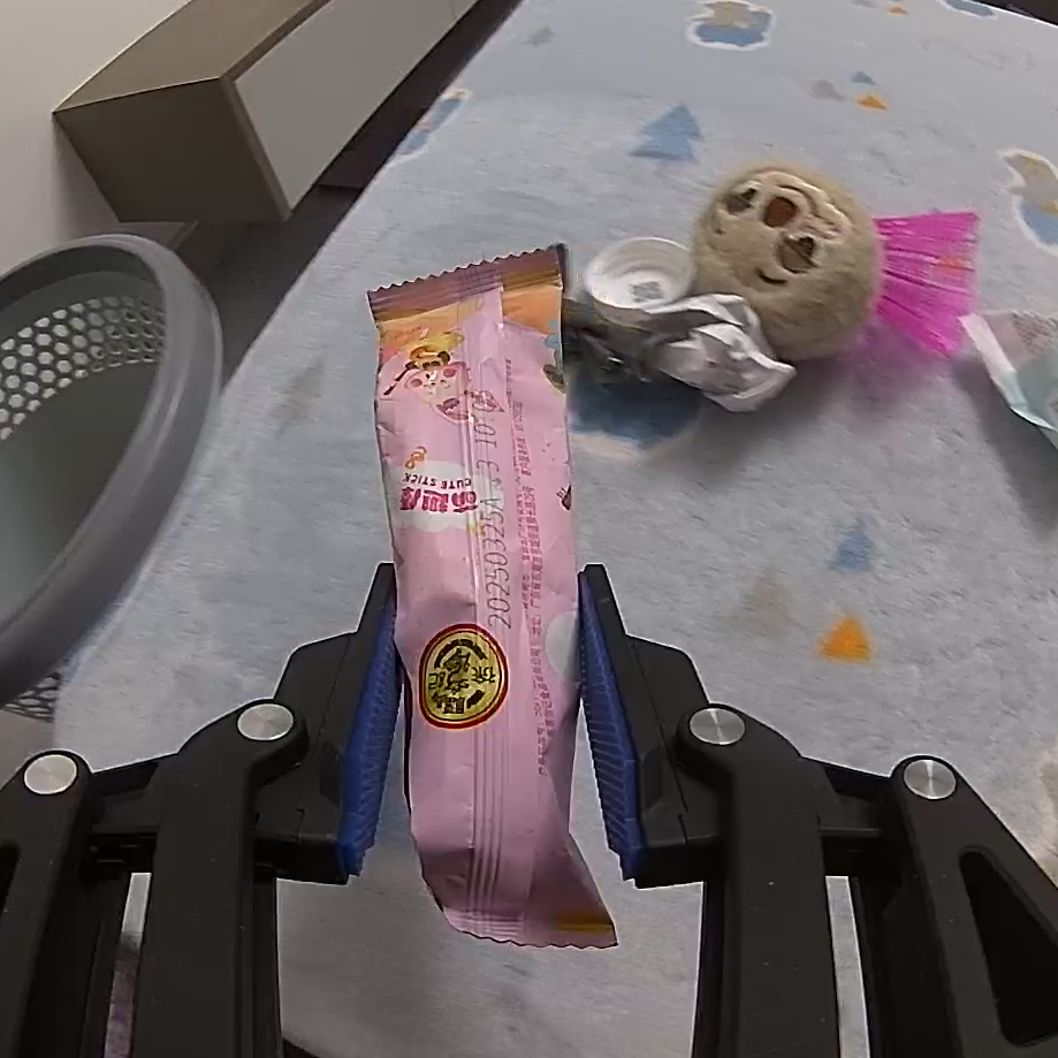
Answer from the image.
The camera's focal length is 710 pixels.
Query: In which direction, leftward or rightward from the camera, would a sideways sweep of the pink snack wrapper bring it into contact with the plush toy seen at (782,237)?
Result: rightward
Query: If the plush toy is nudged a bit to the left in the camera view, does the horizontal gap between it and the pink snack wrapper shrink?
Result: yes
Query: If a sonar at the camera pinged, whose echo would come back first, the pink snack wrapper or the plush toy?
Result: the pink snack wrapper
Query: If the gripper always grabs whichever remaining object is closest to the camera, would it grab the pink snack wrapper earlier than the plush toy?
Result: yes
